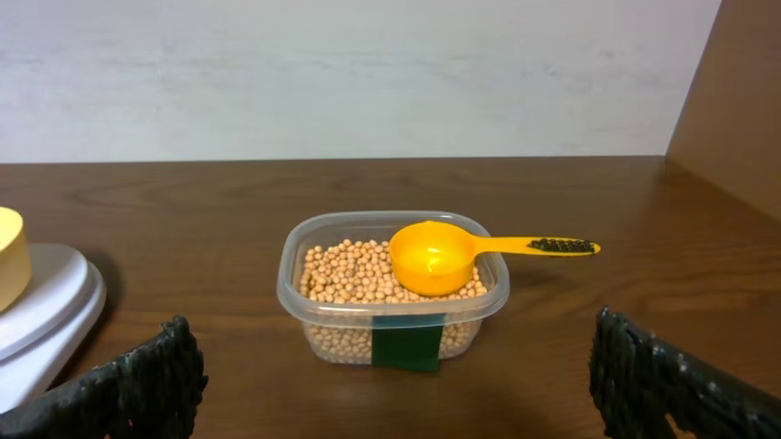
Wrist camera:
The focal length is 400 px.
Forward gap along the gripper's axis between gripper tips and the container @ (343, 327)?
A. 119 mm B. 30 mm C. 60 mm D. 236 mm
A
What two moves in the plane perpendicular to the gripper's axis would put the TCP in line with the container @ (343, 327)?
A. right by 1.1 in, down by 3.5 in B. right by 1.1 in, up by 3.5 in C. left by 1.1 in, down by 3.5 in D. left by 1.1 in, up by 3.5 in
C
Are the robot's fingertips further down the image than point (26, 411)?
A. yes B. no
B
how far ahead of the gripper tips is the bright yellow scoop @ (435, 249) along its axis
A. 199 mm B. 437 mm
A
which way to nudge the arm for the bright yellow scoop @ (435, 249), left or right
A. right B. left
A
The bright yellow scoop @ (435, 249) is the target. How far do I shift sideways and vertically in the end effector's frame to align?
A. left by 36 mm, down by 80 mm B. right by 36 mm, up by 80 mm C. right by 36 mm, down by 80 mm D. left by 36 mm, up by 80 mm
C
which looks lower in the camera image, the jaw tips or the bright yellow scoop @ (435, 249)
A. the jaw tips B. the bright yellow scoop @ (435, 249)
A
